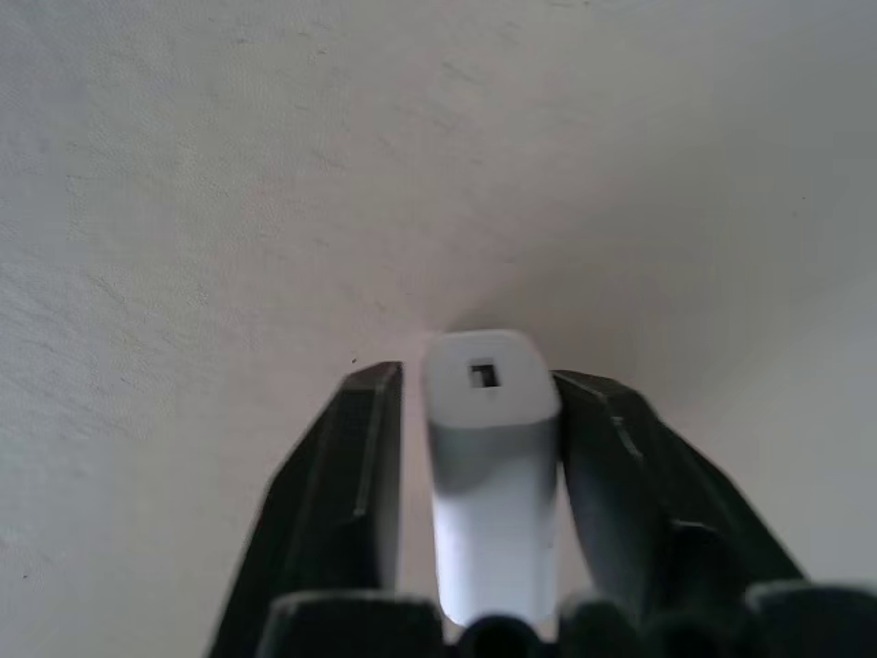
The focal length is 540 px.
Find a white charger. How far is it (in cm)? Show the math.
Pixel: (488, 453)
Edges: (433, 483), (556, 474)
Span in the image = sqrt((556 - 433)^2 + (483 - 474)^2) = 123 px
Real span: about 2.1 cm
Distance from the camera = focal length * real span / span in the image = 540 * 2.1 / 123 = 9.2 cm
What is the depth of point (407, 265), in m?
0.11
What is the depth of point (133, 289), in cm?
10.9
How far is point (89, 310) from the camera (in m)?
0.11
